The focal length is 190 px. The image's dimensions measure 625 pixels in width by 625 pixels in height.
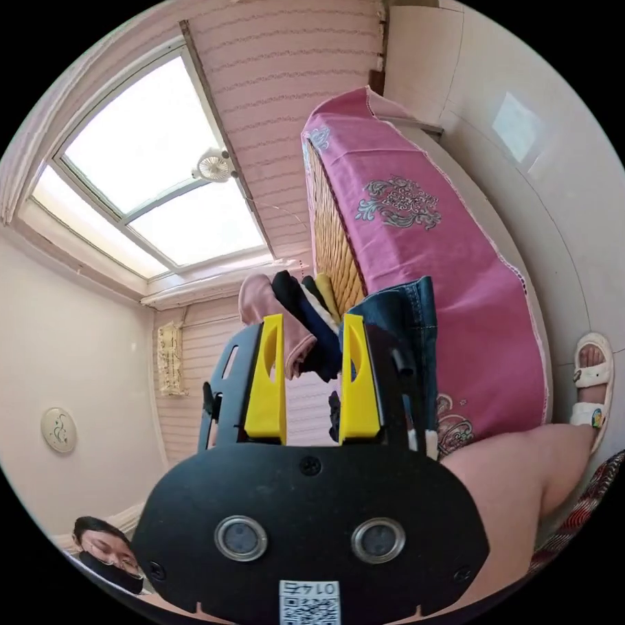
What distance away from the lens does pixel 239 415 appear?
0.062m

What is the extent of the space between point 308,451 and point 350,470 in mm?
13

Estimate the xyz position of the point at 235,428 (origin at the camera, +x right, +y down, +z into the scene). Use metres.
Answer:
(-0.027, 0.041, 0.058)

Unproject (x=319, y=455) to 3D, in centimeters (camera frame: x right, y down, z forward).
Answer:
(0.2, 4.1, 4.6)

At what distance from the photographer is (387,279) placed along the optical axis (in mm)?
266

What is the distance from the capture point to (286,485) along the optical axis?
39 millimetres

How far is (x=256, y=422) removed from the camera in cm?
6.1

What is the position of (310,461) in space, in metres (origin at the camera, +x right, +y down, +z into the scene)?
(-0.001, 0.043, 0.045)

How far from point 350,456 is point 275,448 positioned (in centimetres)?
2.2

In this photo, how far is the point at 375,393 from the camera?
7.0 cm

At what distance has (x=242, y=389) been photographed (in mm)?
71

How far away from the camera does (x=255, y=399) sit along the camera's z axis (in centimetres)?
6.8

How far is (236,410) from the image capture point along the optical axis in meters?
0.064

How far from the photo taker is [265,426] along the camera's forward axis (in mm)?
60
